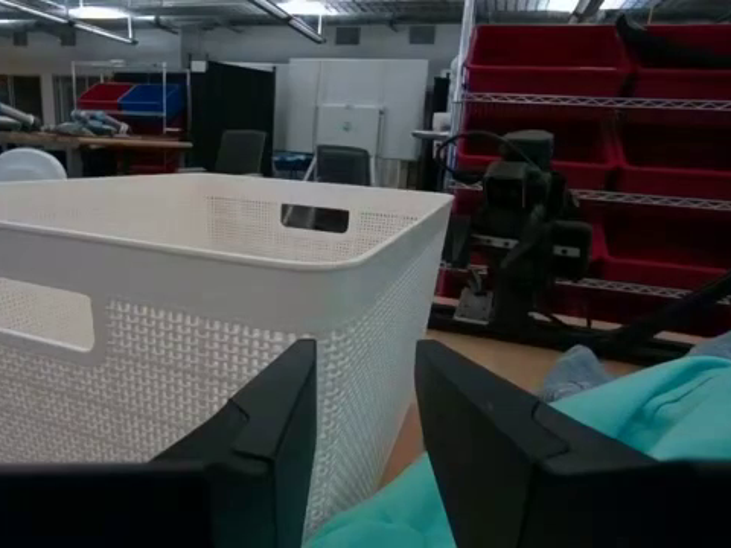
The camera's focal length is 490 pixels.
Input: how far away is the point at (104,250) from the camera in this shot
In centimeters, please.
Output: 19 cm
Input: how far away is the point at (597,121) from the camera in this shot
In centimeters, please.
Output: 209 cm
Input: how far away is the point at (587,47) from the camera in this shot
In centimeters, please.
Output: 206 cm
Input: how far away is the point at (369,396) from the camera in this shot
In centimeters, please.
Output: 28 cm
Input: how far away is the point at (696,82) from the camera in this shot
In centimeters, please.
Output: 192 cm
